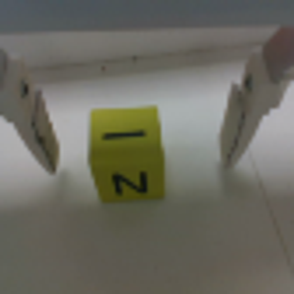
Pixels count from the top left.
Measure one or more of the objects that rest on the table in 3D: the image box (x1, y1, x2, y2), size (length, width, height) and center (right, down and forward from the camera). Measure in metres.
- yellow cube: [91, 105, 164, 203]; [0.035, 0.033, 0.034]; [-0.009, 0.005, 0.187] m

